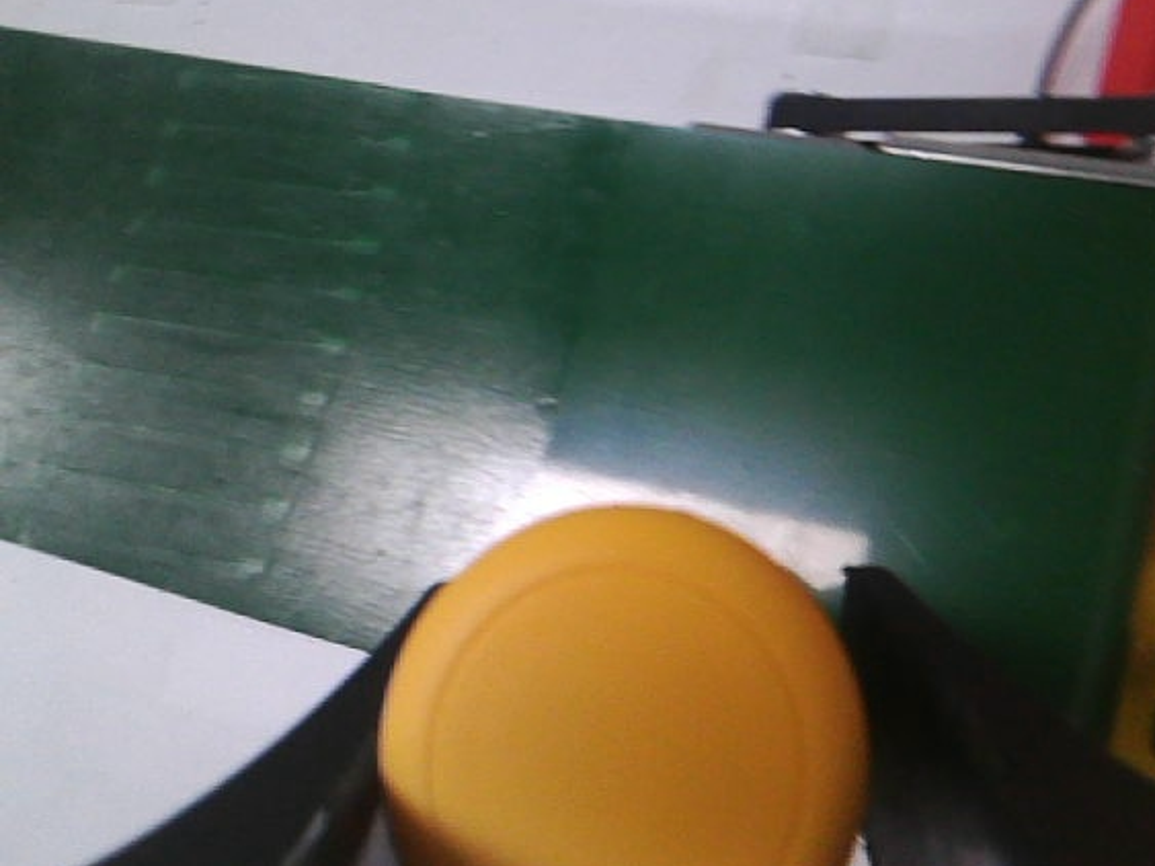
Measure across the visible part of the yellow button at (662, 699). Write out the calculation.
True span ≈ 3.9 cm
Opposite edges: (386, 699), (860, 699)
Span in the image = 860 − 386 = 474 px
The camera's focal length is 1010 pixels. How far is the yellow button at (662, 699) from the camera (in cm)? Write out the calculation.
Depth = focal length × true span / span in the image = 1010 × 3.9 / 474 = 8.3 cm
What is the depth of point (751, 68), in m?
0.343
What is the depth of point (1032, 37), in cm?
32.3
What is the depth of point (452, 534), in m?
0.252
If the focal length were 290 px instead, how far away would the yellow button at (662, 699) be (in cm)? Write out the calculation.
Depth = focal length × true span / span in the image = 290 × 3.9 / 474 = 2.4 cm
